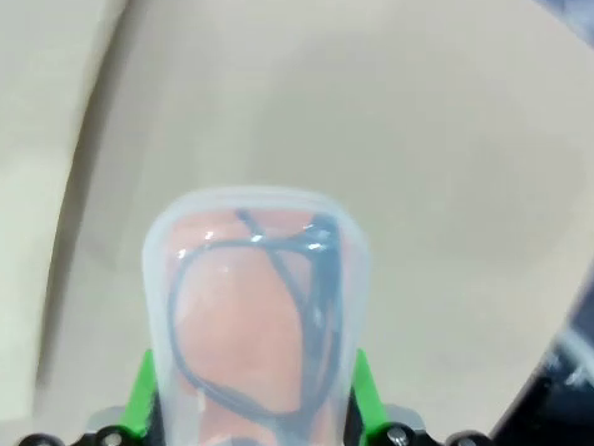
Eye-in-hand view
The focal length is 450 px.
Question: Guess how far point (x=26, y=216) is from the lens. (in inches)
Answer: 7.6 in.

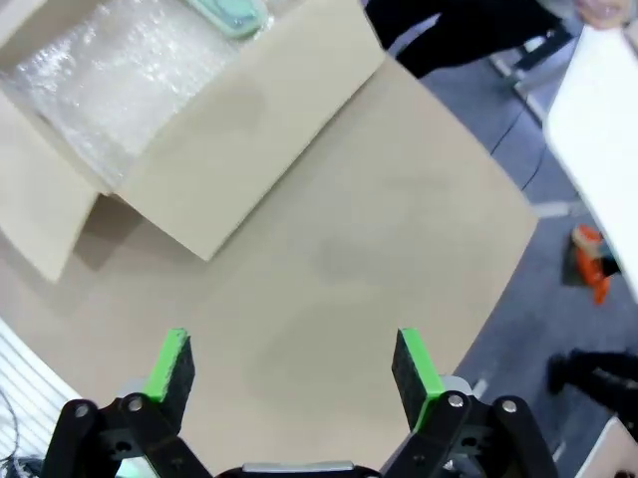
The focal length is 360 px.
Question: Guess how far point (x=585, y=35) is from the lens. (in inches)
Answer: 24.1 in.

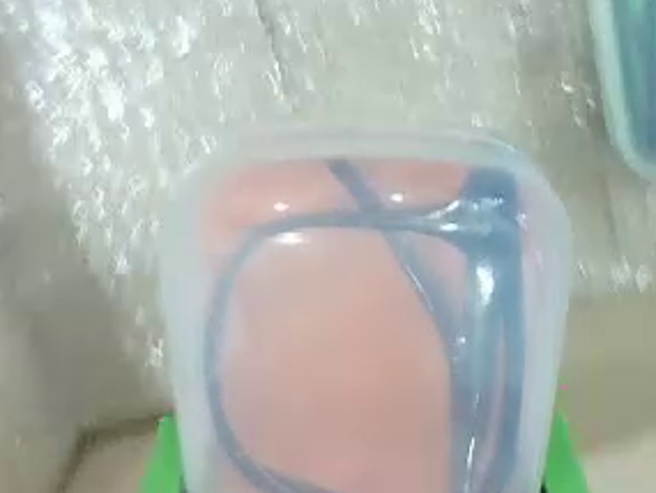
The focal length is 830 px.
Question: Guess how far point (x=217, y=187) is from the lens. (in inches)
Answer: 4.7 in.

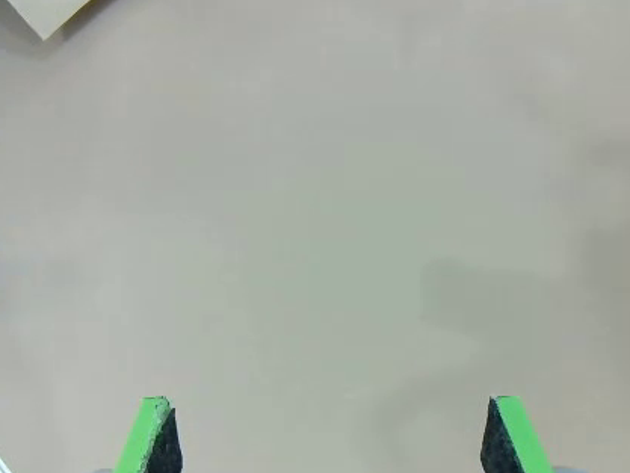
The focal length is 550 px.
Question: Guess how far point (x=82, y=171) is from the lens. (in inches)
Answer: 13.5 in.

